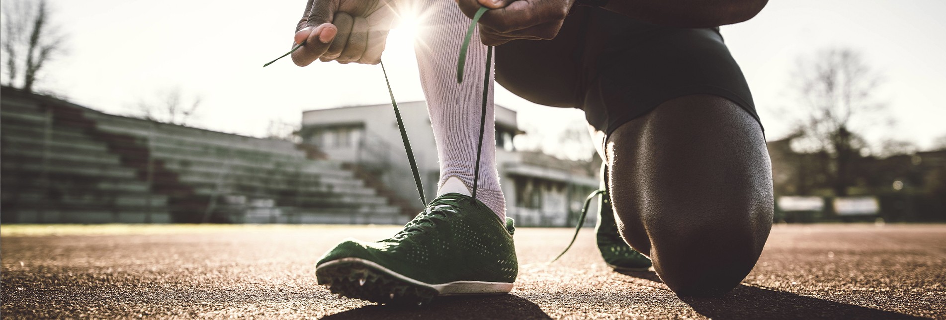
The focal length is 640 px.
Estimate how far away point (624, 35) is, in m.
1.105
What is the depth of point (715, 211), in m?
0.902
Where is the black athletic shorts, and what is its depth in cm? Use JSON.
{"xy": [619, 67], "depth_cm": 108.1}
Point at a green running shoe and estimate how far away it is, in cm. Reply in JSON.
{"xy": [429, 258], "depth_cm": 80.7}
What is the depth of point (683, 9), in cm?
79.5
